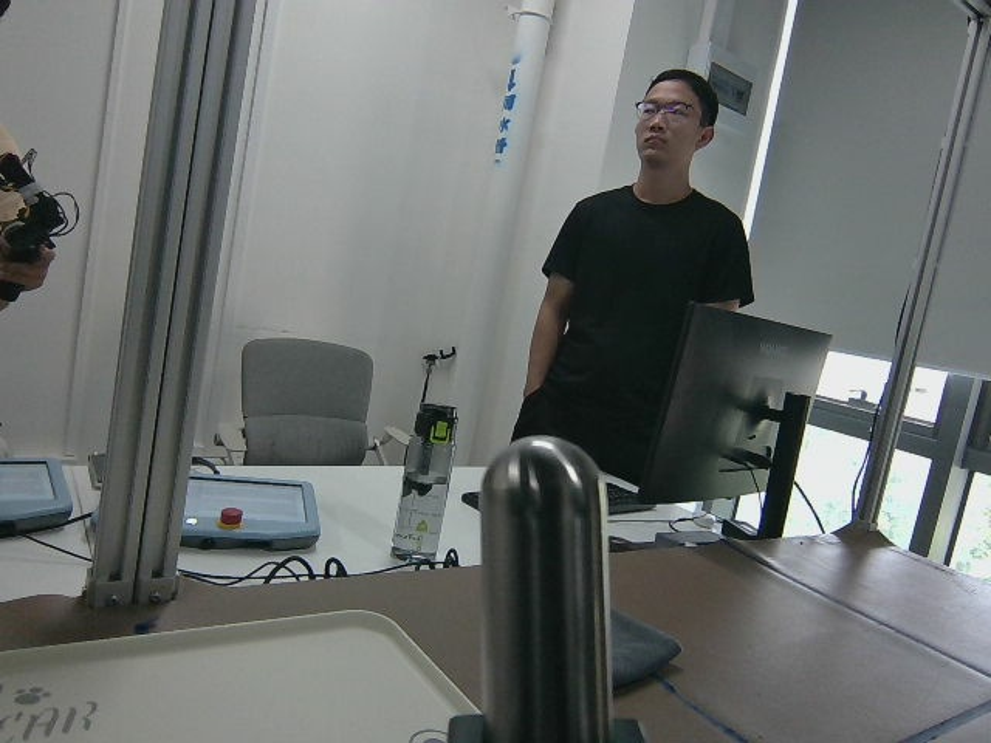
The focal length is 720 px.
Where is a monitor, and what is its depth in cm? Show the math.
Pixel: (737, 398)
Edges: (713, 498), (758, 318)
Span in the image = sqrt((758 - 713)**2 + (498 - 318)**2) = 186 px
Real span ~ 31.5 cm
Depth = focal length * real span / span in the image = 720 * 31.5 / 186 = 121.9 cm
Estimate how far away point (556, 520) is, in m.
0.12
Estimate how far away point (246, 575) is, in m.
0.93
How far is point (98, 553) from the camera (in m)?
0.58
